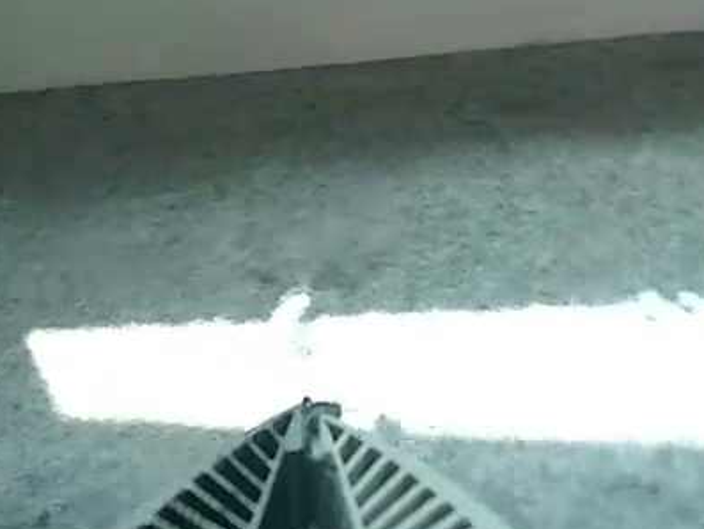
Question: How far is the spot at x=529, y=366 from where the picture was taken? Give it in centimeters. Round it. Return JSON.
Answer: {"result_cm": 25}

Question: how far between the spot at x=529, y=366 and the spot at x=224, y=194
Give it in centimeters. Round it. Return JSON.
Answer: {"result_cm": 17}

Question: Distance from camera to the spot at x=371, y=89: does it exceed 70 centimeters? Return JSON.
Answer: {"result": false}

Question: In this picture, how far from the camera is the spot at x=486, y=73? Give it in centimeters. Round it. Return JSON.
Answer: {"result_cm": 41}

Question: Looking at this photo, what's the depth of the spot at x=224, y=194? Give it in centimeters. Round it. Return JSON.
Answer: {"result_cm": 36}

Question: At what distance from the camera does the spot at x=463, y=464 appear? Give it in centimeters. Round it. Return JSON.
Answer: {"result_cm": 23}

